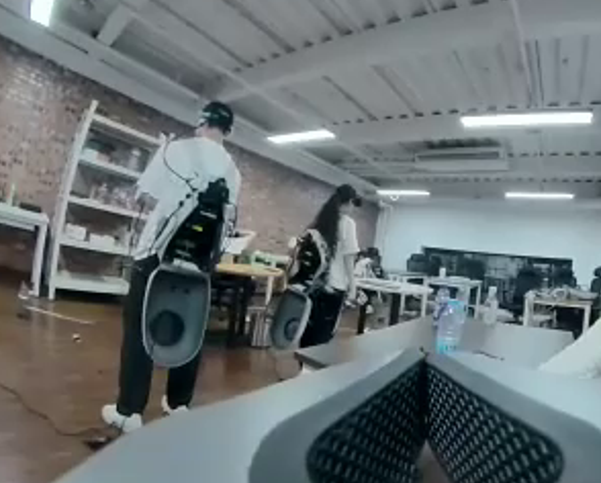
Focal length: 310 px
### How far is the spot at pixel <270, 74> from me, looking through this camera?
The spot at pixel <270, 74> sits about 313 centimeters away.

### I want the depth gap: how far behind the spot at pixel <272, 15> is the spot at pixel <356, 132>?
The spot at pixel <356, 132> is 193 centimeters farther back.

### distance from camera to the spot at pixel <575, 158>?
325 centimeters, roughly.

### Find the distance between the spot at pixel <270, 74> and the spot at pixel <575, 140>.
approx 406 centimeters

